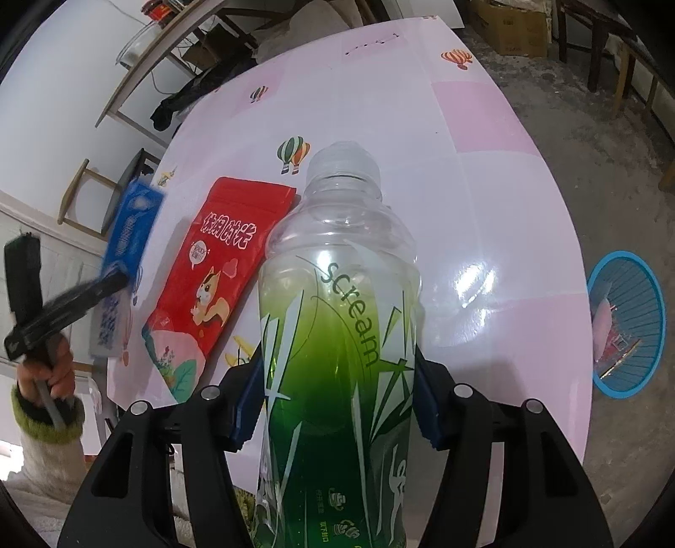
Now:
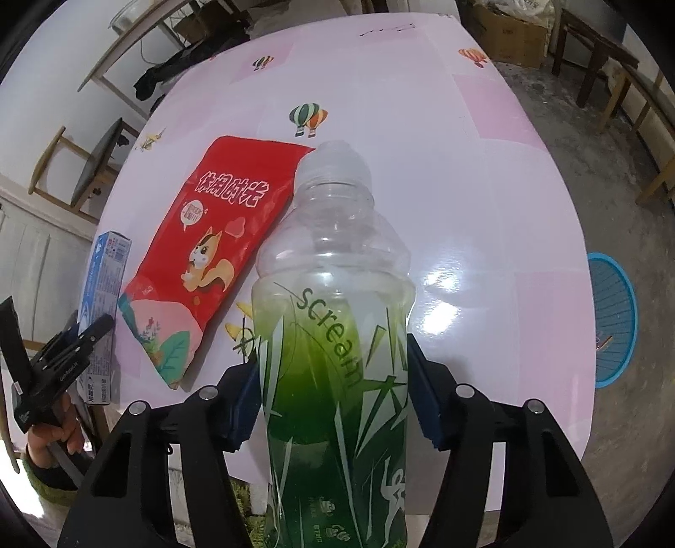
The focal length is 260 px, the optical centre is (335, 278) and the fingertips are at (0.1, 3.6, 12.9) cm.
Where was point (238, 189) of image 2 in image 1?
[233, 231]
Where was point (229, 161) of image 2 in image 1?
[226, 203]
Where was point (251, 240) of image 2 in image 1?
[242, 280]
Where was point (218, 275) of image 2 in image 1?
[217, 311]
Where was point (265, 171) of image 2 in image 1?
[253, 213]
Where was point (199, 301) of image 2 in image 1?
[203, 334]
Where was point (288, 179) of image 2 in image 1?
[271, 222]
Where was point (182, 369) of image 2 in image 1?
[190, 392]
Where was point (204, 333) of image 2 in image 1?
[206, 362]
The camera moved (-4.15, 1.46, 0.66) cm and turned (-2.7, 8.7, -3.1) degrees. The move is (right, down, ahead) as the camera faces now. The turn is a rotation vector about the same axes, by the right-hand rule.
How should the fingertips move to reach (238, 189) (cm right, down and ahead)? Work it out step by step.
Same point in image 1: (233, 231)
Lens distortion: small
Without the rotation = (233, 231) rotated by (2.7, -8.7, 3.1) degrees = (186, 207)
Shift in x = 186 − 238 = -52 px
Pixels from centre = 186 − 335 = -149 px
Depth = (focal length × move right − pixels from centre × move ahead) ÷ shift = (260 × (-4.15) − (-149) × 0.66) ÷ (-52) = (-1079 − (-98.34)) ÷ (-52) = -980.66 ÷ (-52) = 18.9 cm
Right of the camera ≈ -7.8 cm
Down from the camera ≈ -7.1 cm
From the fingertips = (right, down, depth) − fingertips = (-7.8, -7.1, 18.9) − (0.1, 3.6, 12.9) = (-7.9, -10.7, 6.0) cm
Would closing now pinch that exact spot? no
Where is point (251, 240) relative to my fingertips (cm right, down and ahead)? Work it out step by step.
Same point in image 1: (242, 280)
Lens distortion: small
Without the rotation = (242, 280) rotated by (2.7, -8.7, 3.1) degrees = (195, 261)
Shift in x = 195 − 251 = -56 px
Pixels from centre = 195 − 335 = -140 px
Depth = (focal length × move right − pixels from centre × move ahead) ÷ shift = (260 × (-4.15) − (-140) × 0.66) ÷ (-56) = (-1079 − (-92.4)) ÷ (-56) = -986.6 ÷ (-56) = 17.6 cm
Right of the camera ≈ -6.0 cm
Down from the camera ≈ -2.8 cm
From the fingertips = (right, down, depth) − fingertips = (-6.0, -2.8, 17.6) − (0.1, 3.6, 12.9) = (-6.1, -6.4, 4.7) cm
Would closing now pinch that exact spot? no
